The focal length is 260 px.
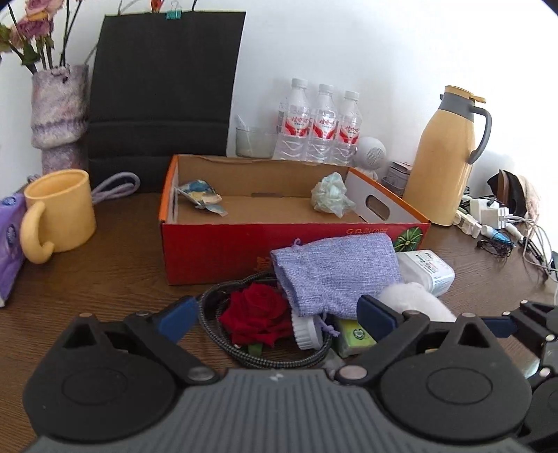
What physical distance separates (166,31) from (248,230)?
1.197 feet

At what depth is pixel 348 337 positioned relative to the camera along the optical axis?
197mm

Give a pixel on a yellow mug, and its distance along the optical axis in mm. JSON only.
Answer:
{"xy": [59, 213], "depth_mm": 219}

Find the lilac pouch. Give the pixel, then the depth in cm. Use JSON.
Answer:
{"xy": [335, 272], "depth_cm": 21.1}

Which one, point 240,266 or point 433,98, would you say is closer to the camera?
point 240,266

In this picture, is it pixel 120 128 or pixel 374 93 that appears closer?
pixel 120 128

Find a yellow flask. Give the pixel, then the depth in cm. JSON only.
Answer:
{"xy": [446, 157], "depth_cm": 44.6}

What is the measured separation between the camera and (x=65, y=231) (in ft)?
0.765

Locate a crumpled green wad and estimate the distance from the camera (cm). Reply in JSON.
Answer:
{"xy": [331, 195], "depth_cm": 41.4}

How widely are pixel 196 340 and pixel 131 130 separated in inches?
14.14

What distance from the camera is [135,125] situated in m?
0.361

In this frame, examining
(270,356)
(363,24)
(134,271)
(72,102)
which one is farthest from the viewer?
(363,24)

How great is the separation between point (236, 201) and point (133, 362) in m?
0.382

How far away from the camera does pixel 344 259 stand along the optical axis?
8.77 inches

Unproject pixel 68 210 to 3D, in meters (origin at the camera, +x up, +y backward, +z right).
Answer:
(0.027, -0.229, -0.242)

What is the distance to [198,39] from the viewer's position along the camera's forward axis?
317 millimetres

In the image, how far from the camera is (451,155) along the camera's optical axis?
43.9 centimetres

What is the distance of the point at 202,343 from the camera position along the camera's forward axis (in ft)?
0.628

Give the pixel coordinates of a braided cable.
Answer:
(216, 296)

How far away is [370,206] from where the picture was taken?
17.26 inches

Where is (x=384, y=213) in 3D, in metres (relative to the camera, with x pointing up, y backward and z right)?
(0.032, -0.403, 0.176)

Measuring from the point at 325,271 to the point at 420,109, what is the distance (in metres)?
0.654

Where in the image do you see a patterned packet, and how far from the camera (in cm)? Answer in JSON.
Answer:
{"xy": [201, 197], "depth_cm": 37.1}
